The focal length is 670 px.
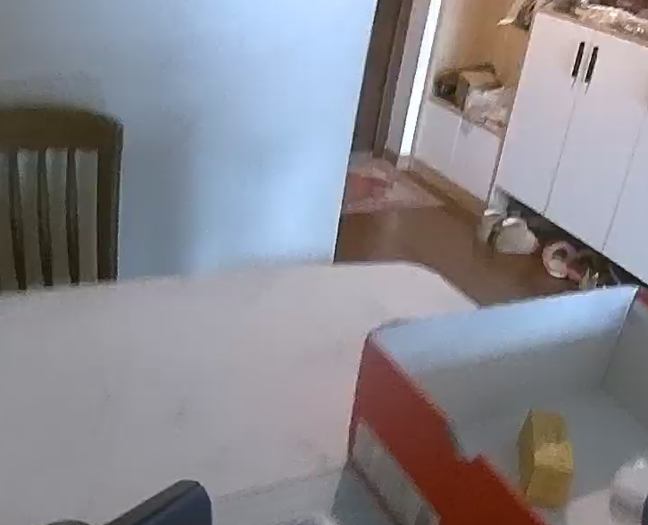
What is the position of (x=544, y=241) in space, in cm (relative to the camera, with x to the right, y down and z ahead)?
(90.3, -9.8, 265.5)

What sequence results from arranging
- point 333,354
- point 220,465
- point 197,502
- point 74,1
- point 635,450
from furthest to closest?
point 74,1 > point 333,354 > point 635,450 > point 220,465 > point 197,502

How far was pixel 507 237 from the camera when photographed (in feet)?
8.629

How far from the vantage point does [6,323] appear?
22.39 inches

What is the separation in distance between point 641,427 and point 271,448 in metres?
0.324

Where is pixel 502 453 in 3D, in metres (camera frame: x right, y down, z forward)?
(0.137, 0.149, 0.492)

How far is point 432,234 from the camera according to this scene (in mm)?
2742

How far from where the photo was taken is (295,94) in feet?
4.643

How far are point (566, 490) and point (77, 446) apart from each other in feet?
1.167

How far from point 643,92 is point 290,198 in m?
1.366

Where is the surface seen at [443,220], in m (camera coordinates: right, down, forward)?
(0.520, -0.188, 2.908)

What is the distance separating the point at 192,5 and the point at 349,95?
1.387 feet

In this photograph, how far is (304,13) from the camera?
4.357ft

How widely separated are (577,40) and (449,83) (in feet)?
2.853

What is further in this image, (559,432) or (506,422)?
(506,422)

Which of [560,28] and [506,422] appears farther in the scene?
[560,28]

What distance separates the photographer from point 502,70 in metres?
3.014

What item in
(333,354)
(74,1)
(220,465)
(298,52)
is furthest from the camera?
(298,52)

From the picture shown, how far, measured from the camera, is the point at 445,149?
3139 millimetres

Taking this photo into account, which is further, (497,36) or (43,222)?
(497,36)

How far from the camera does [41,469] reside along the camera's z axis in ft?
1.394

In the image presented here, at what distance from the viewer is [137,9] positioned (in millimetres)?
1176

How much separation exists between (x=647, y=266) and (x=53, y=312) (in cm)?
206.7
